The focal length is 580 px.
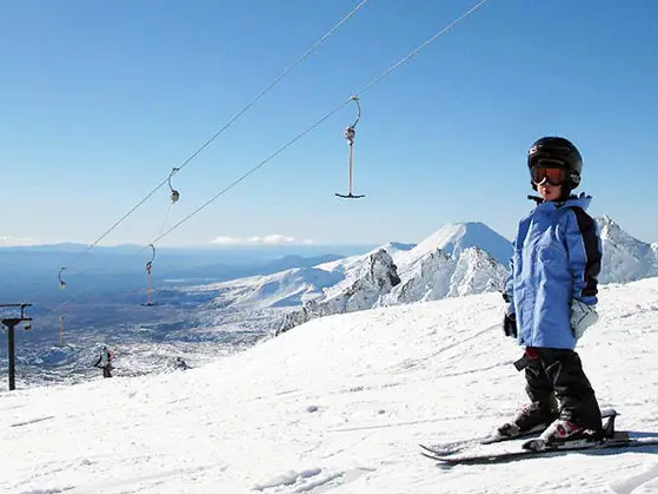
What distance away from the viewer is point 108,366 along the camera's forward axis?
1440 inches

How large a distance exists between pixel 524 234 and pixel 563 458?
159 cm

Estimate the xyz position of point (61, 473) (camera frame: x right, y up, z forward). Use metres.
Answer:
(-2.38, -2.02, 5.27)

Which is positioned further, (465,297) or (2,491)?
(465,297)

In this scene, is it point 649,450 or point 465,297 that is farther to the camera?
point 465,297

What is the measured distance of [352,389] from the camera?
7.88 m

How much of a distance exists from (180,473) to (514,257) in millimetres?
3212

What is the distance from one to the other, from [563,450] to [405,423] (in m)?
1.95

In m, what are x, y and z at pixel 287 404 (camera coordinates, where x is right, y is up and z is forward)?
(-0.51, -2.00, 7.32)

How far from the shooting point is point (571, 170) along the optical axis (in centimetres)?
406

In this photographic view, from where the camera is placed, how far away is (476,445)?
14.2ft

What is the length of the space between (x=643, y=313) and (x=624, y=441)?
6.49 m

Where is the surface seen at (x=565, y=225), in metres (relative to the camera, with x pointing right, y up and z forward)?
(1.65, 0.15, 3.94)

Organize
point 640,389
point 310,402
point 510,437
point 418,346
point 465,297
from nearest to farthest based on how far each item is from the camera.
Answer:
point 510,437, point 640,389, point 310,402, point 418,346, point 465,297

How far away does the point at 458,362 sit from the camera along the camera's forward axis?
8874 millimetres

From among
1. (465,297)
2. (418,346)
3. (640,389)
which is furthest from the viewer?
(465,297)

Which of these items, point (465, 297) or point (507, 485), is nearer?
point (507, 485)

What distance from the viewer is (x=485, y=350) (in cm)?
924

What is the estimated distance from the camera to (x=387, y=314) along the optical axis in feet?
44.1

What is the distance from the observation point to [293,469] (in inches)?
172

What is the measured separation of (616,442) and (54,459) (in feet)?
17.0

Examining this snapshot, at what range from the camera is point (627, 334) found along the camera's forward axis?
8514mm

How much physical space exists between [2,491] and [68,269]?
85.2ft
